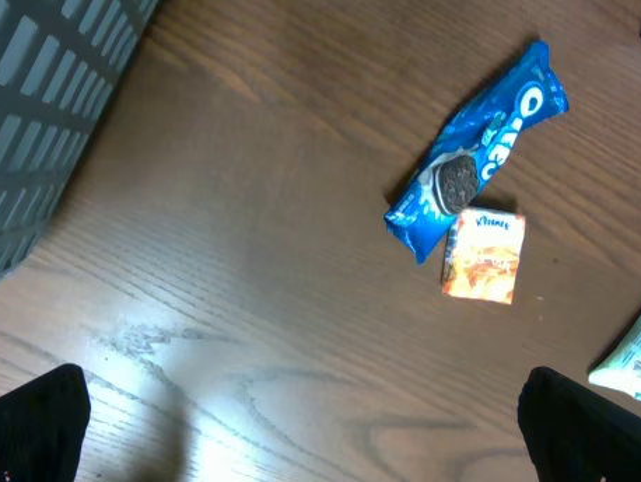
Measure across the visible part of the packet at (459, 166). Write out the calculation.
Real size: about 17.6 cm
Edges: (395, 234), (551, 71)
Apparent size = sqrt((551 - 395)^2 + (234 - 71)^2) = 226 px
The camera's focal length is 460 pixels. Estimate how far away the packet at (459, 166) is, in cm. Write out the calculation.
Depth = focal length * real size / apparent size = 460 * 17.6 / 226 = 35.8 cm
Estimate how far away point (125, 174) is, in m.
0.350
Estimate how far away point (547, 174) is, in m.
0.391
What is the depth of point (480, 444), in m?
0.406
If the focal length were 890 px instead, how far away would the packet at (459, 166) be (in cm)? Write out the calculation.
Depth = focal length * real size / apparent size = 890 * 17.6 / 226 = 69.3 cm
